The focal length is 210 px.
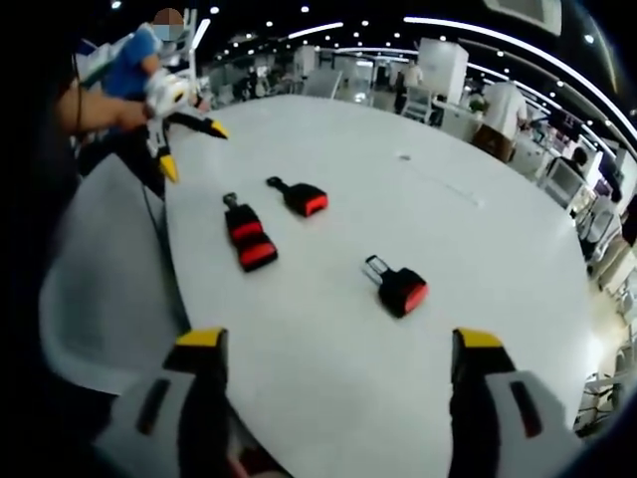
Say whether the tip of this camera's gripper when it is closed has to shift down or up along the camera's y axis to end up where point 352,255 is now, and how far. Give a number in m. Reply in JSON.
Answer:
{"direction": "up", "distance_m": 0.043}

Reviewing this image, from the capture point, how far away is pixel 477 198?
0.442 meters

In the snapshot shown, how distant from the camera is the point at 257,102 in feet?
4.370

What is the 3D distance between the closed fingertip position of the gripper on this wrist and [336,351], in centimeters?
9.5

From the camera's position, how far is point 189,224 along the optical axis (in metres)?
0.330

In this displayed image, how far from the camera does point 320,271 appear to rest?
10.86 inches

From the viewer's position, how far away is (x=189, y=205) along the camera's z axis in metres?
0.370

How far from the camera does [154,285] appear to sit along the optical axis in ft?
0.700

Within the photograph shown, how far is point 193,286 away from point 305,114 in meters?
0.977

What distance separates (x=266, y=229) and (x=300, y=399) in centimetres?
24.9

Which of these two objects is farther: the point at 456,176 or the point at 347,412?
the point at 456,176

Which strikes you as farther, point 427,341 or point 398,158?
point 398,158

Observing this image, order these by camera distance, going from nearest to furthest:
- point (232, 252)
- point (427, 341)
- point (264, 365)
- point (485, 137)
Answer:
point (264, 365) < point (427, 341) < point (232, 252) < point (485, 137)

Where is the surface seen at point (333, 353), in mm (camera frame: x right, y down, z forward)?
(7, 117, 201)

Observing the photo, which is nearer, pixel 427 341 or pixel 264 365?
pixel 264 365

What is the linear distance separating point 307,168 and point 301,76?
4.748m

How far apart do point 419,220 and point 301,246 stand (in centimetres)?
21.8

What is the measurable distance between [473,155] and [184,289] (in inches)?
42.00

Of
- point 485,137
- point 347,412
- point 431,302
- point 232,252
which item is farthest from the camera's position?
point 485,137

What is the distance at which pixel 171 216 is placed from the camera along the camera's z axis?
1.132ft

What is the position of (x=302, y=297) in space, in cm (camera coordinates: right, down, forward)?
(-3.0, 6.6, 24.7)

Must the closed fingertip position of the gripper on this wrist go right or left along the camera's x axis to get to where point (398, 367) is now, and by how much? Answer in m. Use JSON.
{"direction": "right", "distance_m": 0.073}

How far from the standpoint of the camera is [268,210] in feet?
1.181

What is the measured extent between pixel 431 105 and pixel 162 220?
3411 mm

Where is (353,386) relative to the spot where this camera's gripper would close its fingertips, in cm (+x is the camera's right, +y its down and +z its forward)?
(2.3, 8.4, 5.0)

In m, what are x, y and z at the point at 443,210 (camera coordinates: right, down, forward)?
(0.241, -0.065, 0.387)

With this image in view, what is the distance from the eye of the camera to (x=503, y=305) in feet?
0.764
